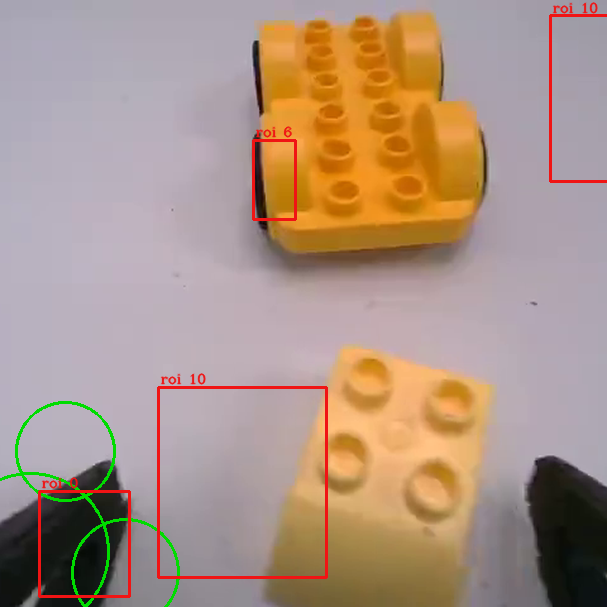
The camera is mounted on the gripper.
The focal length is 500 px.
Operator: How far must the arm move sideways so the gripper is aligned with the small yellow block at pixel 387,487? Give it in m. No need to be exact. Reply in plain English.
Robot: For the small yellow block at pixel 387,487: 0.01 metres to the right.
